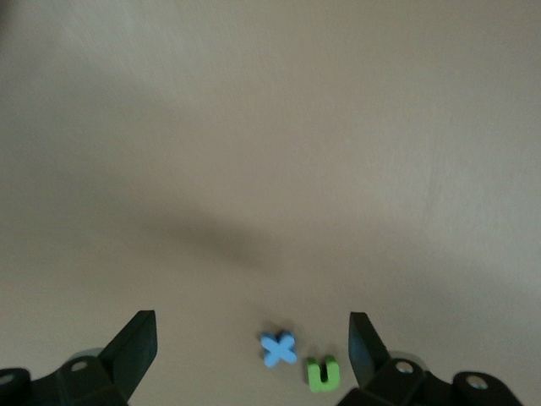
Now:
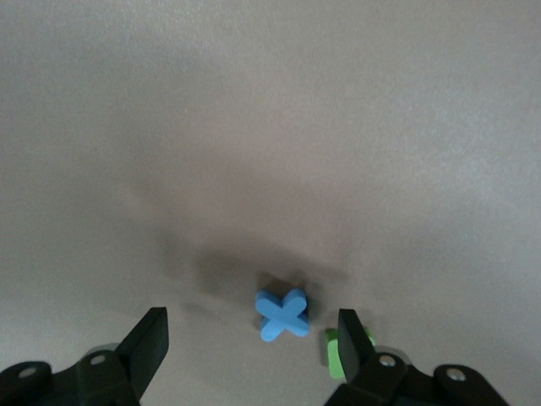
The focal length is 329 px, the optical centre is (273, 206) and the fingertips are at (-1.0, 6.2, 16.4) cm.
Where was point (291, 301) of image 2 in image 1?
[284, 339]
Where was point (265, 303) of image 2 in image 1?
[267, 340]
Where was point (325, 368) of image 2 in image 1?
[307, 385]
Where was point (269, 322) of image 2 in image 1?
[270, 354]
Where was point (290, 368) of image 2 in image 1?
[284, 386]
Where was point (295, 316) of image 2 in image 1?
[287, 349]
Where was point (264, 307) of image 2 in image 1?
[267, 343]
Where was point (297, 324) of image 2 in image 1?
[289, 355]
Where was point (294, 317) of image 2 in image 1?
[286, 350]
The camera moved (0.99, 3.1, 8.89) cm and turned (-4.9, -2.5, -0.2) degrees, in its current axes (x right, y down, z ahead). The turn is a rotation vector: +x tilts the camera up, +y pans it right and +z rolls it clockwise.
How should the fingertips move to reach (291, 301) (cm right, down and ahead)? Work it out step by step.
In image 1: (284, 339)
Lens distortion: small
Without the rotation = (284, 339) rotated by (4.9, 2.5, 0.2) degrees = (297, 308)
Parallax in y = 308 - 301 = 7 px, too small to triangulate
Depth ~ 15.4 cm
Right of the camera = (x - centre x) * depth / focal length = (291 - 273) * 15.4 / 329 = 0.8 cm
Down from the camera = (y - centre y) * depth / focal length = (301 - 206) * 15.4 / 329 = 4.4 cm
From the fingertips = (right, down, depth) - fingertips = (0.8, 4.4, 15.4) - (-1.0, 6.2, 16.4) = (1.8, -1.8, -1.0) cm
Between the fingers? no
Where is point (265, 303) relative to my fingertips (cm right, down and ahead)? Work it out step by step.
In image 1: (267, 340)
Lens distortion: small
Without the rotation = (267, 340) rotated by (4.9, 2.5, 0.2) degrees = (281, 308)
Parallax in x = 281 - 265 = 16 px
Pixels from centre = 281 - 273 = 8 px
Depth = (focal length * move right - pixels from centre * move ahead) / parallax = (329 * 0.99 - 8 * 8.89) / 16 = (325.71 - 71.12) / 16 = 254.59 / 16 = 15.9 cm
Right of the camera = (x - centre x) * depth / focal length = (265 - 273) * 15.9 / 329 = -0.4 cm
Down from the camera = (y - centre y) * depth / focal length = (303 - 206) * 15.9 / 329 = 4.7 cm
From the fingertips = (right, down, depth) - fingertips = (-0.4, 4.7, 15.9) - (-1.0, 6.2, 16.4) = (0.6, -1.5, -0.5) cm
Between the fingers? maybe
